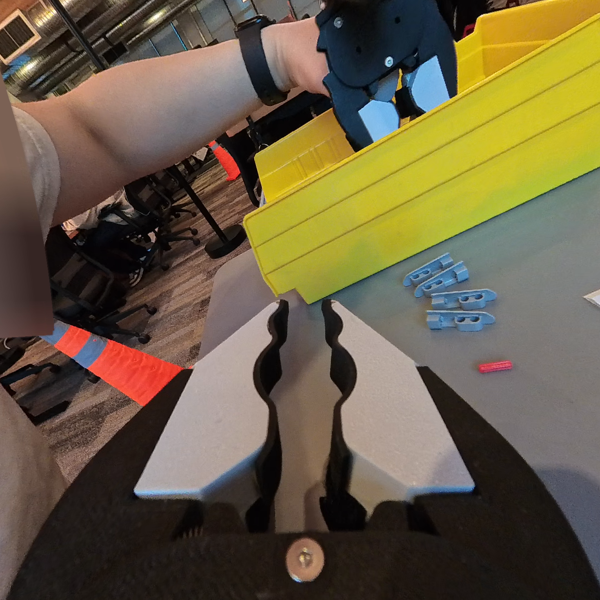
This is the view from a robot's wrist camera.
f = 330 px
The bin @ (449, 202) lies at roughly 26 cm from the camera.
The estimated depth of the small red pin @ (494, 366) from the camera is 17 cm.
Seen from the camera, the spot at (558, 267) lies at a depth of 20 cm.
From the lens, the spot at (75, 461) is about 158 cm away.
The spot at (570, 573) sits 5 cm from the camera.
